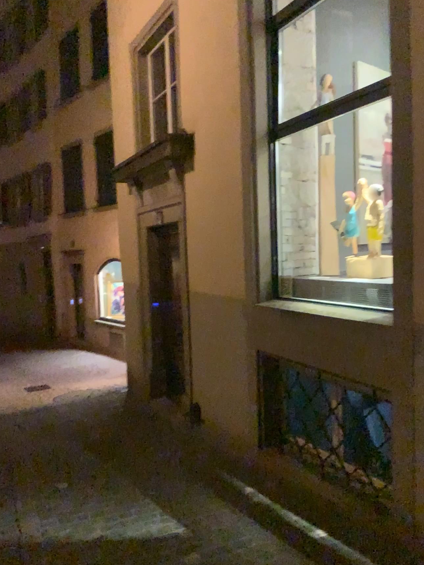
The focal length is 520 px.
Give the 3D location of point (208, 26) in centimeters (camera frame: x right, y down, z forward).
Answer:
(-3, -223, 455)

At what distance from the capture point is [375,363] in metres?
3.07

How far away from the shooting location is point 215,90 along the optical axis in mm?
4582

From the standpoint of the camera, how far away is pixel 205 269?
4992mm

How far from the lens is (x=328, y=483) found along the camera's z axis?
3.70 meters

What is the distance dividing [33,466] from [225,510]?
1971 mm

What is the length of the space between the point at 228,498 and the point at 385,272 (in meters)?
1.98

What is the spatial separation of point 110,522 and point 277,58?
3.69 metres

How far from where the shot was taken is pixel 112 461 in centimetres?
465

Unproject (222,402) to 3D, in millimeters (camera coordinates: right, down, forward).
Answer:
(107, 1141, 4984)

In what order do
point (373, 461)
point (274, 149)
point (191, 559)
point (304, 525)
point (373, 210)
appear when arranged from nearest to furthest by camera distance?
point (191, 559), point (304, 525), point (373, 461), point (373, 210), point (274, 149)

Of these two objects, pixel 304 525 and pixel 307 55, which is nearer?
pixel 304 525

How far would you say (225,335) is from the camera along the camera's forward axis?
4843 millimetres

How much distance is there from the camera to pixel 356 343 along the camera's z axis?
323 cm

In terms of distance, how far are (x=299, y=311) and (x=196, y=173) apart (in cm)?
190

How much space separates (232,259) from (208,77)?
1.62m

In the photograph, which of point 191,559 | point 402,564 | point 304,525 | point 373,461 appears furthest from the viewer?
point 373,461

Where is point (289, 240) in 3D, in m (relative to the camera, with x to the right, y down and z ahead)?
(0.70, -0.38, 4.69)

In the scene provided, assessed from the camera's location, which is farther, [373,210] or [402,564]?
[373,210]

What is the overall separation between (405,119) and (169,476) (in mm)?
3167

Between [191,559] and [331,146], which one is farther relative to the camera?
[331,146]

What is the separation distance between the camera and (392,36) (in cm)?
279

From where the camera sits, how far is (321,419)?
151 inches
